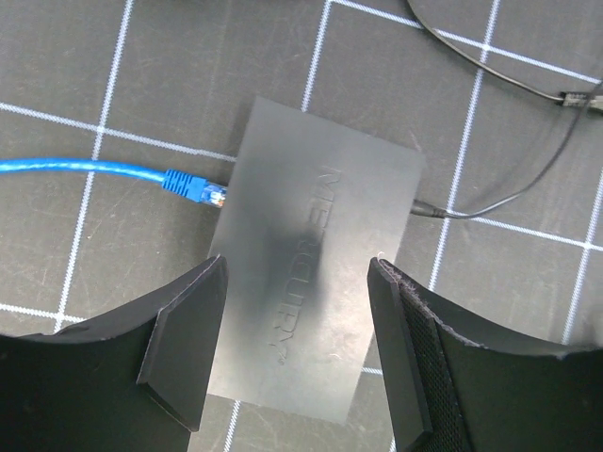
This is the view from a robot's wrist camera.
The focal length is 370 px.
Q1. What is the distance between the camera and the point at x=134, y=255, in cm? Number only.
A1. 21.0

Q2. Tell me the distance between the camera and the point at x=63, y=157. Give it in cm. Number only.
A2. 20.2

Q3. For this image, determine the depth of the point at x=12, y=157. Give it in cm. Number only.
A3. 19.9

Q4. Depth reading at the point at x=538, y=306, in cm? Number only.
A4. 24.4

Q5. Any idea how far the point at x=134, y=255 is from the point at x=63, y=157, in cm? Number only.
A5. 6.6

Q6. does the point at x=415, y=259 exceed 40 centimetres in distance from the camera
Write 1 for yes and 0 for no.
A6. 0

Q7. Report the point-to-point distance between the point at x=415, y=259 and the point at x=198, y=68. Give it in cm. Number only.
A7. 17.3

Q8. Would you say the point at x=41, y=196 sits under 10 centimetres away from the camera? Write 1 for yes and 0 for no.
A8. 0

